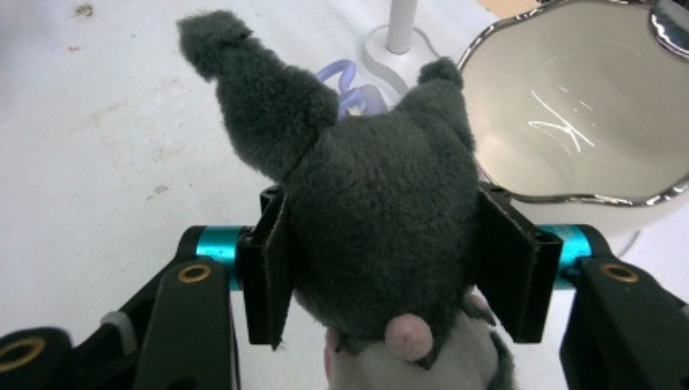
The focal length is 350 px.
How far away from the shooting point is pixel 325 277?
7.4 cm

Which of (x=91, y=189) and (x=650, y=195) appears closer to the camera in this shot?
(x=650, y=195)

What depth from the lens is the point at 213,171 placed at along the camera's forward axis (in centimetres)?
26.1

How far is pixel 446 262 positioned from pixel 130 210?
9.54 inches

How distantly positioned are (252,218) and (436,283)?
0.190m

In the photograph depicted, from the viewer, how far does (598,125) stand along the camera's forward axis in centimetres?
22.4

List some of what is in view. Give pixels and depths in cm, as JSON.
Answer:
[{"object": "small pink nose", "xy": [408, 337], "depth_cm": 6.5}]

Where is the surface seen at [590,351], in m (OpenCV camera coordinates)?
(0.045, 0.029, 0.064)

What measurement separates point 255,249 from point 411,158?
0.122ft

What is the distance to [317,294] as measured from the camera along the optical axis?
0.077 metres

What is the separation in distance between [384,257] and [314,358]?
0.518ft

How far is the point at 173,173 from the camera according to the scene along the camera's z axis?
0.852ft

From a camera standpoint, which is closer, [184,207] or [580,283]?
[580,283]

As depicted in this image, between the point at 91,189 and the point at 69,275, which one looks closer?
the point at 69,275

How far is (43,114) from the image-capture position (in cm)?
28.6

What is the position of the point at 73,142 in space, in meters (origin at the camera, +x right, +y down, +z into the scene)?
(-0.210, -0.041, 0.273)

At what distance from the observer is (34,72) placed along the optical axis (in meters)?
0.308

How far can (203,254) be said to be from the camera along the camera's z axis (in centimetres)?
7.7
